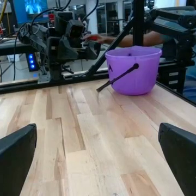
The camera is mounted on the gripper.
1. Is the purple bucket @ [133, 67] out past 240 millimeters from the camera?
Yes
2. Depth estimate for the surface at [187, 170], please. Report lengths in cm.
Approx. 8.5 centimeters
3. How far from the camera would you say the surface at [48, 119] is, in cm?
Approx. 48.6 centimeters
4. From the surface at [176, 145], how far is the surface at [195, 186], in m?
Approx. 0.019 meters
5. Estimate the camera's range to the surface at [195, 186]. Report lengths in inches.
Approx. 3.2 inches
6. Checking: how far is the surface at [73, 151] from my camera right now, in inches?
Approx. 14.2 inches
